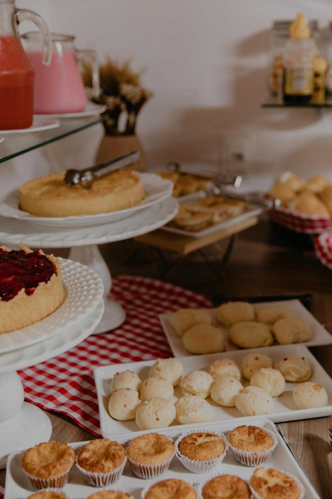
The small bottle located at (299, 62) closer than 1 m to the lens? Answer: no
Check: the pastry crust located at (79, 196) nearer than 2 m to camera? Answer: yes
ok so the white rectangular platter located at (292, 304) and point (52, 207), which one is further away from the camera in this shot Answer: the white rectangular platter located at (292, 304)
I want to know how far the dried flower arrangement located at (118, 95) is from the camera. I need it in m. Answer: 2.14 m
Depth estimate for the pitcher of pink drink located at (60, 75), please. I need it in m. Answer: 1.61 m
